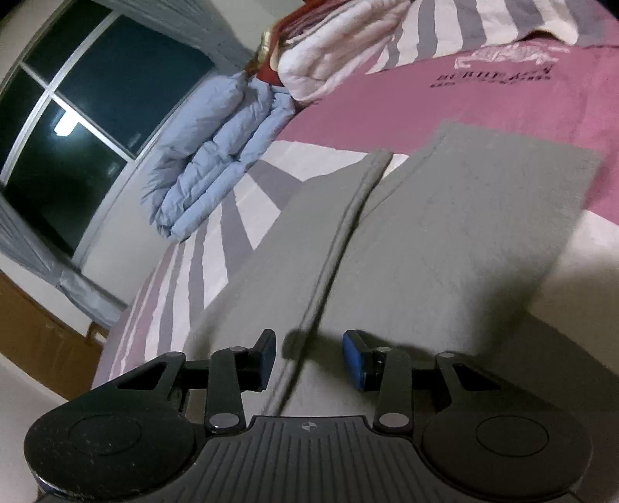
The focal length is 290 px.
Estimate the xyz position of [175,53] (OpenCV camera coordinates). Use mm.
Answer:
(-817, -1310, 1242)

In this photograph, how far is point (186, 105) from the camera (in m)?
0.664

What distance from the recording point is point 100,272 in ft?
4.964

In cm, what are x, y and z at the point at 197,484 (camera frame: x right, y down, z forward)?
(-1.9, 3.7, 3.6)

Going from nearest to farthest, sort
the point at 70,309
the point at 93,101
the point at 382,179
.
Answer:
1. the point at 382,179
2. the point at 93,101
3. the point at 70,309

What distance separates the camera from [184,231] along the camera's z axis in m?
0.758

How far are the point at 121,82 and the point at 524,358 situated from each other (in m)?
2.030

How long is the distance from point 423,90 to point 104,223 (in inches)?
71.82

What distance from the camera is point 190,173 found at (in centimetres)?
72.3

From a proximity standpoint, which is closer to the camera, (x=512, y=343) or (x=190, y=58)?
(x=512, y=343)

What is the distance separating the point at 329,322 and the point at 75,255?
79.33 inches

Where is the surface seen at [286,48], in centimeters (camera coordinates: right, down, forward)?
(-6.3, -58.8, 59.8)

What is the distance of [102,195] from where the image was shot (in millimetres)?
1410

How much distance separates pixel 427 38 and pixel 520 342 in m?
0.512

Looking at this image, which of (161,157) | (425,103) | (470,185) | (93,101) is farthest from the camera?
(93,101)

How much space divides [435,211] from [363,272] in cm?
6.0

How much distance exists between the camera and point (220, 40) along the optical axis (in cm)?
118.3

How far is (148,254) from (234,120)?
1.247 metres

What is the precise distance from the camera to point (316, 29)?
0.570 meters

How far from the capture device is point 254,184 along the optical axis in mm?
533

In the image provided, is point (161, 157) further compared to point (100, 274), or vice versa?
point (100, 274)

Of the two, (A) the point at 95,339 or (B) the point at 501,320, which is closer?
(B) the point at 501,320

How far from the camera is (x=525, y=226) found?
0.113 metres
